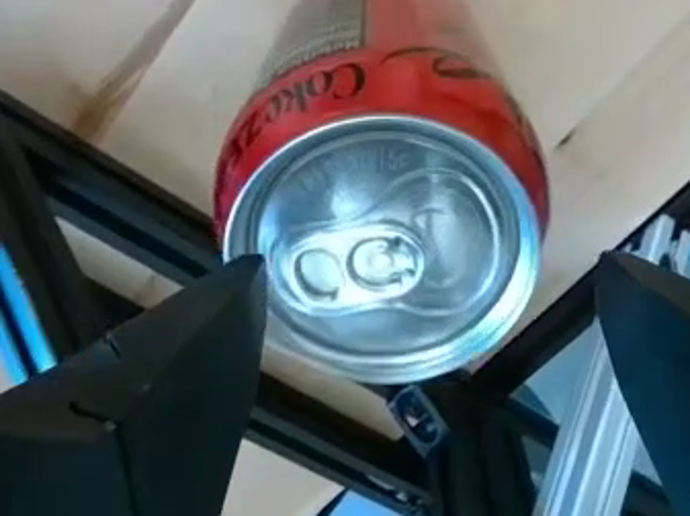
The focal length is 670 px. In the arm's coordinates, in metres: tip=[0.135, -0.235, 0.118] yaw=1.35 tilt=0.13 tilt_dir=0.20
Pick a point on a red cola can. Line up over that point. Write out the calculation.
Red cola can: at (383, 238)
Where the gripper would land: (437, 278)
Error right in the image ≈ -0.009 m
Error up in the image ≈ 0.007 m
Image right, in the arm's axes = (cos(yaw), sin(yaw)) = (cos(1.35), sin(1.35)) = (0.219, 0.976)
Image up, in the arm's axes = (-sin(yaw), cos(yaw)) = (-0.976, 0.219)
Move = error right * image right + error up * image up = -0.009 * (0.219, 0.976) + 0.007 * (-0.976, 0.219) = (-0.009, -0.007) m
New position = tip + move = (0.135, -0.235) + (-0.009, -0.007) = (0.126, -0.242) m
Distance to move = sqrt((-0.009)^2 + (-0.007)^2) = 0.011 m
Lined up already (within 0.02 m)? 0.011 < 0.02, so yes
